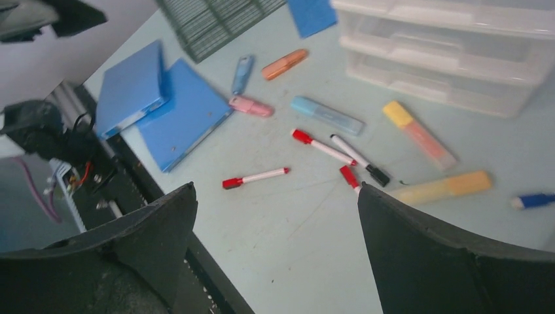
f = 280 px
Q: If the picture were rotated 270 degrees clockwise, would the red marker at pixel (301, 137) appear below or above the blue folder at pixel (178, 125)?
A: above
Q: Gripper yanks the blue folder at pixel (178, 125) sideways, camera view: which way does it go, right or left?
A: right
Q: Rejecting the object shown higher in the frame, which of the red-capped marker at pixel (347, 173) or the blue folder at pixel (178, 125) would be chosen?
A: the red-capped marker
Q: Which of the red-capped marker at pixel (347, 173) or the blue folder at pixel (178, 125) has the larger y coordinate if y increases downward in the image?
A: the red-capped marker
